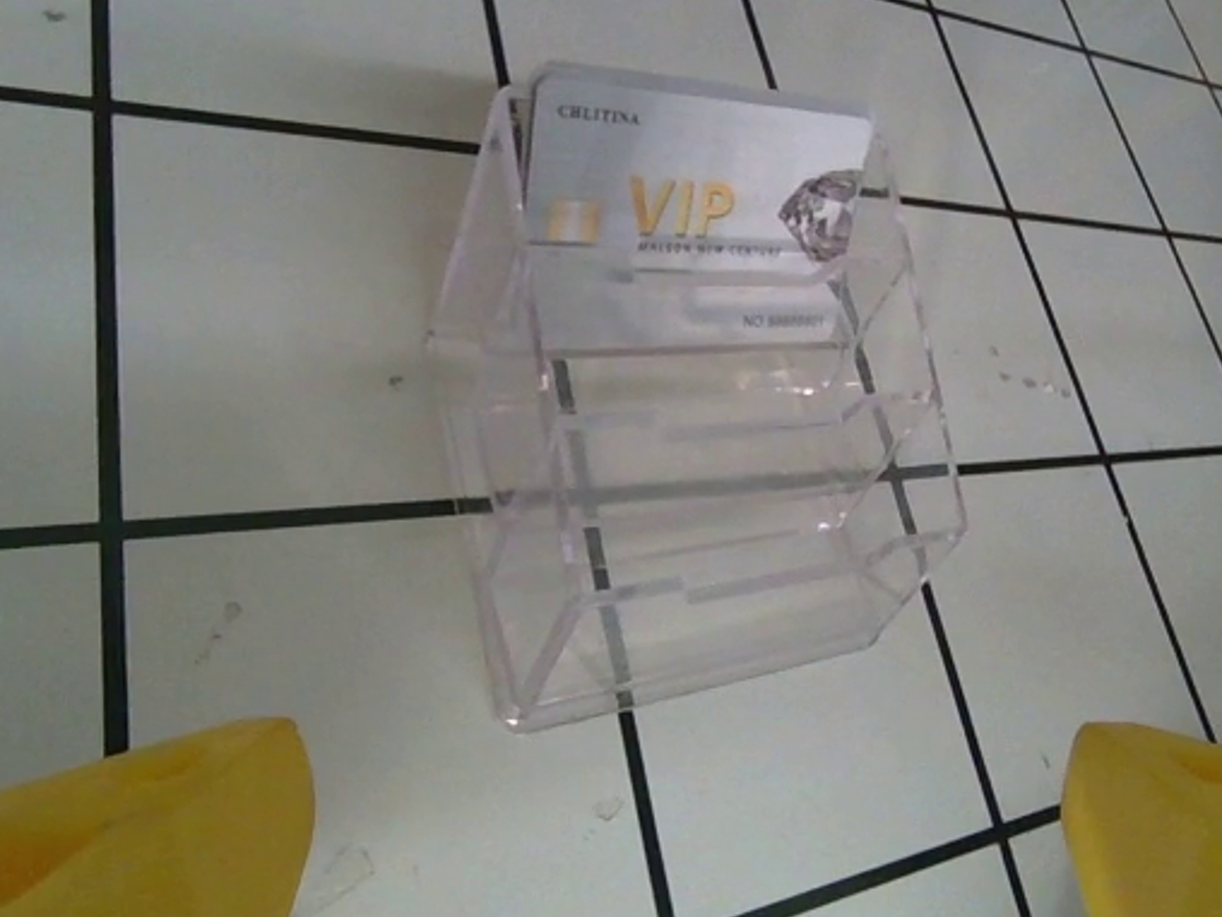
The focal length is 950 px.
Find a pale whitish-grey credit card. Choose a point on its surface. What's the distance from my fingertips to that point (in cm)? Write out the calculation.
Where the fingertips would meet: pixel (685, 768), depth ≈ 9.4 cm
Pale whitish-grey credit card: pixel (657, 174), depth ≈ 20.2 cm
Ahead = object depth - fingertip depth = 20.2 - 9.4 = 10.8 cm
Right of the fingertips ≈ -0.4 cm
Down from the fingertips ≈ -8.7 cm
Straight-line distance = sqrt(ahead^2 + right^2 + down^2) = sqrt(10.8^2 + (-0.4)^2 + (-8.7)^2) = 13.9 cm
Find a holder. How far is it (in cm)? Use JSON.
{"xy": [689, 530], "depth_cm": 23.9}
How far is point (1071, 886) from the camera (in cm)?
25.2
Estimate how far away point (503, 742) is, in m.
0.20
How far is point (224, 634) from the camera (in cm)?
18.3
